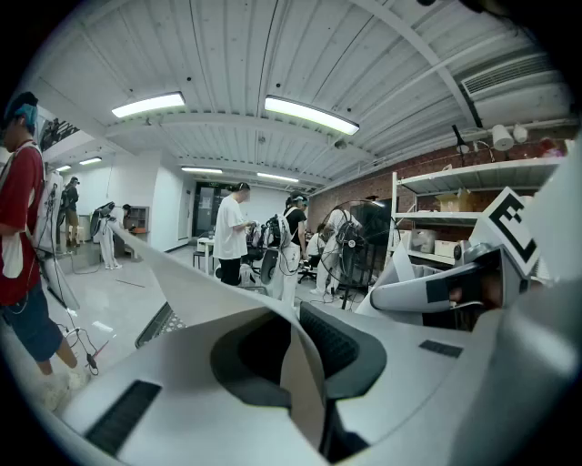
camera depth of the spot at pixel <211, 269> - 2.67 m
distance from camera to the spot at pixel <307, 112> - 1.28 m
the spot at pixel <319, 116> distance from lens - 1.33 m
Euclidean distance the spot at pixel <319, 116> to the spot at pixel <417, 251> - 1.89 m
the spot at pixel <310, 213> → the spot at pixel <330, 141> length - 3.44 m
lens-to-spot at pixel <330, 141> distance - 2.20 m
